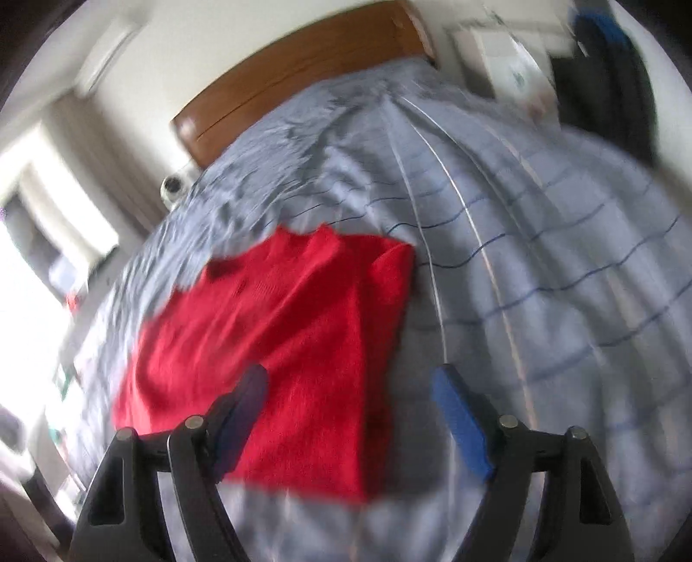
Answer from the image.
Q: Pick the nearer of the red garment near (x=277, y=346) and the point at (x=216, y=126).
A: Should be the red garment near (x=277, y=346).
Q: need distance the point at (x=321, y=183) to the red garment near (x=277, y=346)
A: Close to 29.8 centimetres.
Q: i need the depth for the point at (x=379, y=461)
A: About 12.1 centimetres from the camera.
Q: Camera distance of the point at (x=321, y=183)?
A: It's roughly 38.9 centimetres from the lens.
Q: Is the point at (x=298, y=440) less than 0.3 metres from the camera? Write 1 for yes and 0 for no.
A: 1
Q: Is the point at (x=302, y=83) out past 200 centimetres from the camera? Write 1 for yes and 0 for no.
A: 0
